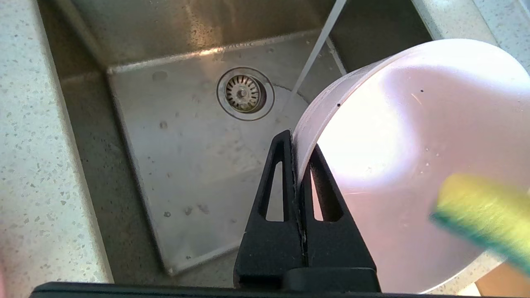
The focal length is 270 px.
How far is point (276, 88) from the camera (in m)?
0.562
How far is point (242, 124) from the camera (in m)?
0.521
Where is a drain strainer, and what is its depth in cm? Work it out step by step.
Location: (245, 91)
Endpoints: (217, 93), (273, 93)
Span in the image = 273 - 217 = 56 px
True span: about 11.6 cm
Distance = focal length * true span / span in the image = 270 * 11.6 / 56 = 55.9 cm
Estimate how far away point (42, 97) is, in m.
0.242
